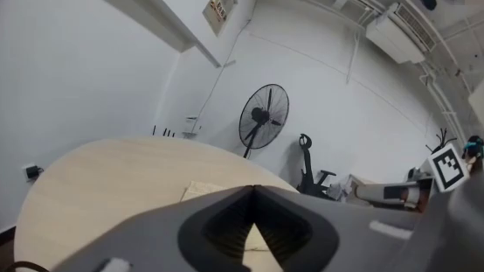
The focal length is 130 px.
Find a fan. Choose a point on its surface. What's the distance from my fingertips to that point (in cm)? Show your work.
Where the fingertips would meet: at (259, 183), depth ≈ 11.0 cm
Fan: at (263, 117), depth ≈ 143.9 cm
Ahead = object depth − fingertip depth = 143.9 − 11.0 = 132.9 cm
Right of the fingertips ≈ 12.9 cm
Down from the fingertips ≈ -11.0 cm
Total distance = √(ahead² + right² + down²) = √(132.9² + 12.9² + (-11.0)²) = 134.0 cm
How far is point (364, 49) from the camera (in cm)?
161.8
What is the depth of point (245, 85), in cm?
180.5
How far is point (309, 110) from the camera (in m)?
1.766
